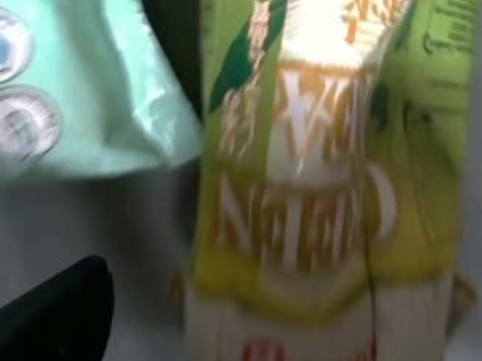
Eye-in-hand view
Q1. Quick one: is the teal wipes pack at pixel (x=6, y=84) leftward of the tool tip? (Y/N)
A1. Y

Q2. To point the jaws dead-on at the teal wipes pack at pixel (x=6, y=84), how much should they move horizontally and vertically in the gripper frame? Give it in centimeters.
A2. left by 5.5 cm, up by 3.8 cm

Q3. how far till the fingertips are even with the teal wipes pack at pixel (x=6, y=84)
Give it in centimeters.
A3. 1.1 cm

